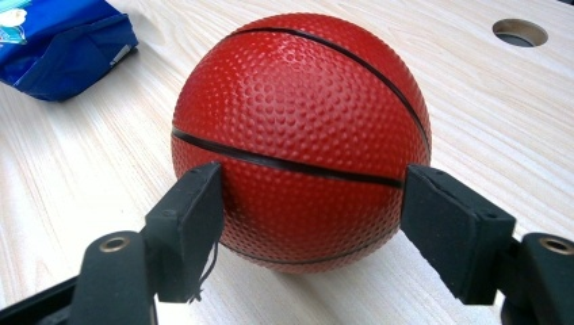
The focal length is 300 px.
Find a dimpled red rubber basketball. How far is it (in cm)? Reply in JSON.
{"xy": [302, 109], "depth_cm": 8.8}
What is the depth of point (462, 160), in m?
0.22
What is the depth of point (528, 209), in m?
0.20
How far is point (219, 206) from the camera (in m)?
0.09
